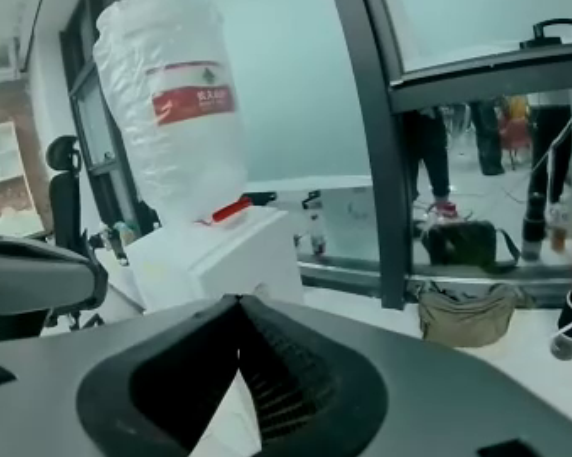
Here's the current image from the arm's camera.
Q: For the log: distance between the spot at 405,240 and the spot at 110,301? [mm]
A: Roughly 2146 mm
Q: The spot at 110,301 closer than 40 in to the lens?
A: No
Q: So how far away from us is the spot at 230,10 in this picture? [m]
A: Roughly 0.756 m
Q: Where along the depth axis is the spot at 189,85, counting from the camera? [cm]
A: Roughly 36.3 cm
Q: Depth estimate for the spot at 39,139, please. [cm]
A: Roughly 206.1 cm
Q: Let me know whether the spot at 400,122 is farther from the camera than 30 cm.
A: Yes
